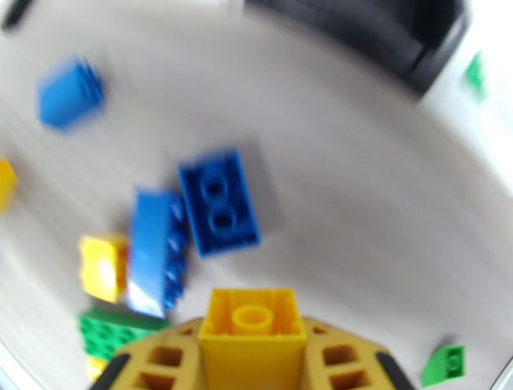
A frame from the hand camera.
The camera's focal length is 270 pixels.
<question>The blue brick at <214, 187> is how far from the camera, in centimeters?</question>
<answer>14 centimeters</answer>
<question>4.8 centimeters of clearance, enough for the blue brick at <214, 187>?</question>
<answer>yes</answer>
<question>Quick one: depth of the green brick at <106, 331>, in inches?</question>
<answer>5 inches</answer>
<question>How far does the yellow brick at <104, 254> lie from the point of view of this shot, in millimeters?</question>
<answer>121 millimeters</answer>
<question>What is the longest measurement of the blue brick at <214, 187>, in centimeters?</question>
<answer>5 centimeters</answer>
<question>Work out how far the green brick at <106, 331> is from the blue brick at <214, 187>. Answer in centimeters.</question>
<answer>12 centimeters</answer>
